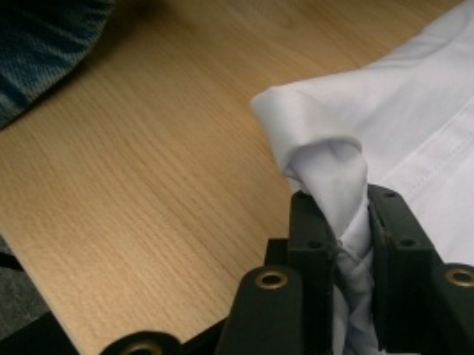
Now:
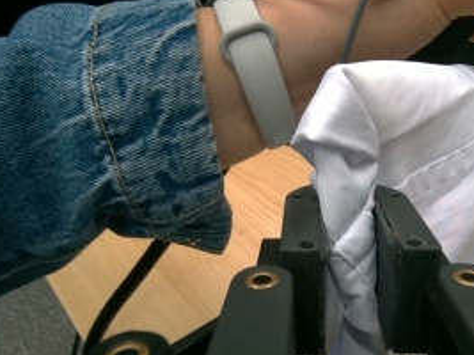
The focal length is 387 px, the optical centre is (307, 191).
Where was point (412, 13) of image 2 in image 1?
out of view
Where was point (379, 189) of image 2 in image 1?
moved
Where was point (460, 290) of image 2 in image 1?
on the gripper
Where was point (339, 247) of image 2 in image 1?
moved
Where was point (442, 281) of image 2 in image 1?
on the gripper
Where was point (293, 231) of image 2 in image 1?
on the gripper
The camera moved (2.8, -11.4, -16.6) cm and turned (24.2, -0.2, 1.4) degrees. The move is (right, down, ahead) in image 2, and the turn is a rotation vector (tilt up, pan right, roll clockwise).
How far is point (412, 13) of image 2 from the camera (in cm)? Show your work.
In image 1: out of view, so can't triangulate
Depth by eye ≈ 14.7 cm
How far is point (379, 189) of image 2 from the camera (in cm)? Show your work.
In image 1: it moved, so can't triangulate
Depth by eye ≈ 10.8 cm
